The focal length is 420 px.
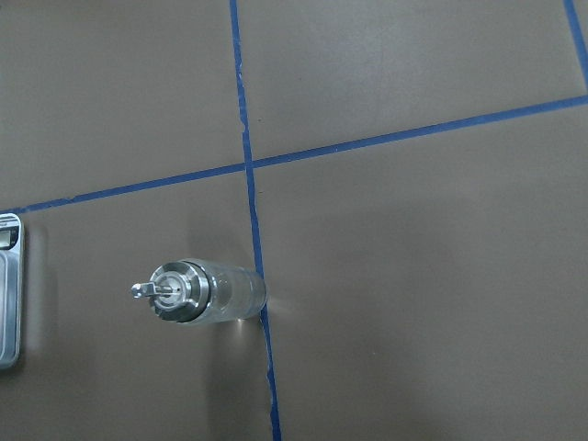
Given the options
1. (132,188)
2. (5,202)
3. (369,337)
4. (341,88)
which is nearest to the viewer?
(369,337)

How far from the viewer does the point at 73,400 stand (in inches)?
21.35

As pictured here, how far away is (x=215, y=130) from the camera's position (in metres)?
0.56

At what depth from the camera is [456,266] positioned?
47.1cm

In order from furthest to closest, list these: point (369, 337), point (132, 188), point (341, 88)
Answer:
point (132, 188)
point (341, 88)
point (369, 337)

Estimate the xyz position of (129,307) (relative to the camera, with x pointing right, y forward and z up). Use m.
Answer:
(-0.214, 0.546, -0.114)

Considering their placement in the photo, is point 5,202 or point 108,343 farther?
point 5,202

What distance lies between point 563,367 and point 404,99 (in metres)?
0.34

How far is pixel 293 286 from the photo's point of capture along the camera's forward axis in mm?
506

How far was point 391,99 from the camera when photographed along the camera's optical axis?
516 millimetres

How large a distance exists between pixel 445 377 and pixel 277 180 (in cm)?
29.5

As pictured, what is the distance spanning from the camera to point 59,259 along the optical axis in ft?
1.90

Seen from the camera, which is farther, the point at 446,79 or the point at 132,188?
the point at 132,188

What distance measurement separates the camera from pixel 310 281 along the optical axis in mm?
502

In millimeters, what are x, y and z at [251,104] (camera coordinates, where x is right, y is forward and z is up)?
(-57, 555, 150)

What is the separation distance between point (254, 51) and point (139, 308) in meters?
0.37

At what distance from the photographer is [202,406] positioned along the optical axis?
506 mm

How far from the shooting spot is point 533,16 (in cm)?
49.6

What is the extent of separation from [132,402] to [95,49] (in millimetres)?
496

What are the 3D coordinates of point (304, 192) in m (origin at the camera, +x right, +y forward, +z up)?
(0.012, 0.521, 0.033)

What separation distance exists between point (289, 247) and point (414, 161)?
18.0cm

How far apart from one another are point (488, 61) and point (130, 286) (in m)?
0.52

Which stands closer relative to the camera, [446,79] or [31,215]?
[446,79]
